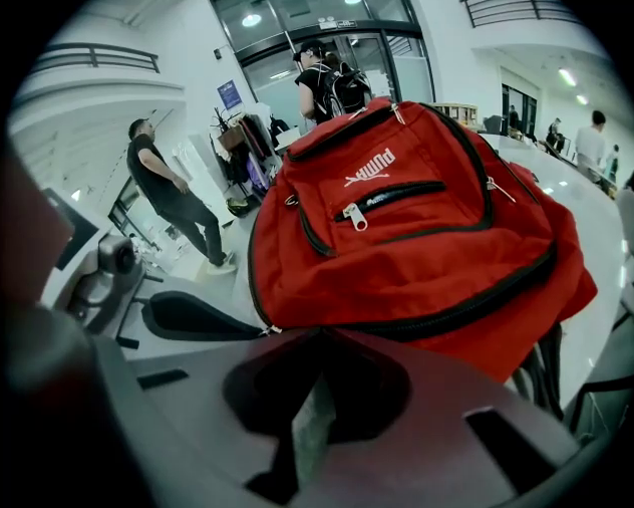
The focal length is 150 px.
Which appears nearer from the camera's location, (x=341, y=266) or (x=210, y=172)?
(x=341, y=266)

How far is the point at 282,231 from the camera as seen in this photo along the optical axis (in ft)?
0.644

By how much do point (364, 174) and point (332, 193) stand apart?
0.056 metres

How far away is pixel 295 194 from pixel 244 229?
223.0 centimetres

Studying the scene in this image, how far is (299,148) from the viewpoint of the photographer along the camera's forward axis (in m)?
0.219

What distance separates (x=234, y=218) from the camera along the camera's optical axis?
8.314ft

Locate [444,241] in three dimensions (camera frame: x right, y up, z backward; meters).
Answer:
(0.098, 0.010, -0.096)

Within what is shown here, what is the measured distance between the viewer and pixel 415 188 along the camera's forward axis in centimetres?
13.7

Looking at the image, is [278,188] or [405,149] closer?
[405,149]

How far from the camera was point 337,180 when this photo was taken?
0.684 feet

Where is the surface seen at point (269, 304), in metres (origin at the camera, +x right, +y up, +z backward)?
(-0.042, -0.044, -0.126)

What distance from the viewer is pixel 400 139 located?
0.517ft

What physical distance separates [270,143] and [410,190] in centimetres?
265.0

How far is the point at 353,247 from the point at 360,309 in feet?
0.185

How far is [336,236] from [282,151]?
2053 millimetres

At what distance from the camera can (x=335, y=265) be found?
0.355 feet

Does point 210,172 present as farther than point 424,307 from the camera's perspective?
Yes

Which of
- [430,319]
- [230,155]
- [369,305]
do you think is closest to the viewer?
[430,319]

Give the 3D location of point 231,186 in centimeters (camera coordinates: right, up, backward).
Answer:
(-154.9, 121.8, -240.7)

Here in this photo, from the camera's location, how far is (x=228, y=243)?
85.41 inches

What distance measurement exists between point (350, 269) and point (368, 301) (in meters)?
0.026

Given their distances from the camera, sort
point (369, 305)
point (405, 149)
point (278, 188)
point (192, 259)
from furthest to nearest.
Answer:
point (192, 259), point (278, 188), point (405, 149), point (369, 305)

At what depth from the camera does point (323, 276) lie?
0.356 feet
